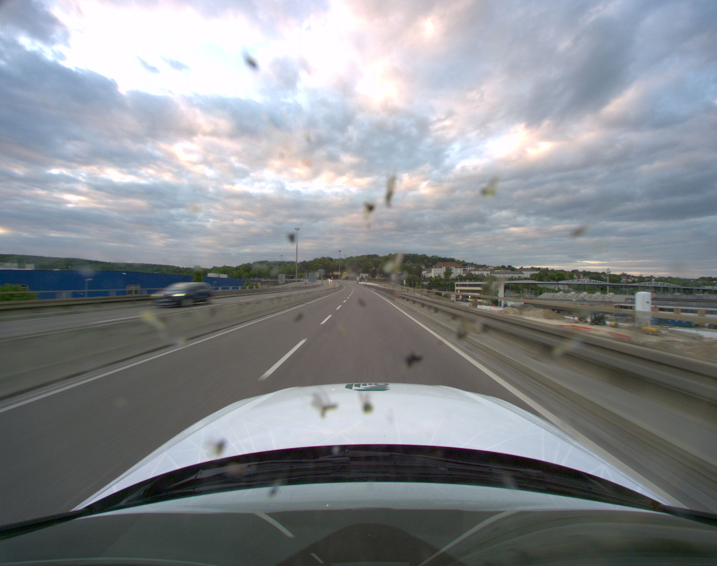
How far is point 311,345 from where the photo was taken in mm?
6750

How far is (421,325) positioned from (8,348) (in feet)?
31.0

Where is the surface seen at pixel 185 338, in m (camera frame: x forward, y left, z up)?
(7.48, 4.97, -1.59)

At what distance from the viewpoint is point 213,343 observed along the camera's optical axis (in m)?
7.12

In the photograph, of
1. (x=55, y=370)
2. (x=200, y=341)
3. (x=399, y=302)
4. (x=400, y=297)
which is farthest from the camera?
(x=400, y=297)

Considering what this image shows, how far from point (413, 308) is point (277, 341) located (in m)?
8.59

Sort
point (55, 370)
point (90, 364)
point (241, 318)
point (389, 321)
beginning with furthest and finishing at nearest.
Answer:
point (241, 318)
point (389, 321)
point (90, 364)
point (55, 370)

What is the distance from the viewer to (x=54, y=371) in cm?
462

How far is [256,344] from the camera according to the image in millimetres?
6885

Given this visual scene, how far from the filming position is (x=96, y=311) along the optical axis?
570 inches

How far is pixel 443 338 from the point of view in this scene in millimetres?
7303

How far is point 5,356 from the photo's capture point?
427cm

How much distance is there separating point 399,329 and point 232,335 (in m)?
5.23

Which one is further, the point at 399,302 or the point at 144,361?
the point at 399,302

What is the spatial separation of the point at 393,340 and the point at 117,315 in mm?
13876

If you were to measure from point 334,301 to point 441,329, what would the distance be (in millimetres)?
15330

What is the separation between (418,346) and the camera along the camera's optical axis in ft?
20.9

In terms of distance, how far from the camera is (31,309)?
40.1 feet

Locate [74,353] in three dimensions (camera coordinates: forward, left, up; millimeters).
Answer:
(5240, 5652, -1396)

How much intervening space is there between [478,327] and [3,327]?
15.8m

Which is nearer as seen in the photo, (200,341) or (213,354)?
(213,354)

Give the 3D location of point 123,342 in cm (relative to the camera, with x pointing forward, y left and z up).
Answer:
(630, 563, -141)

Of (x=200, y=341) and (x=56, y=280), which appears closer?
(x=200, y=341)
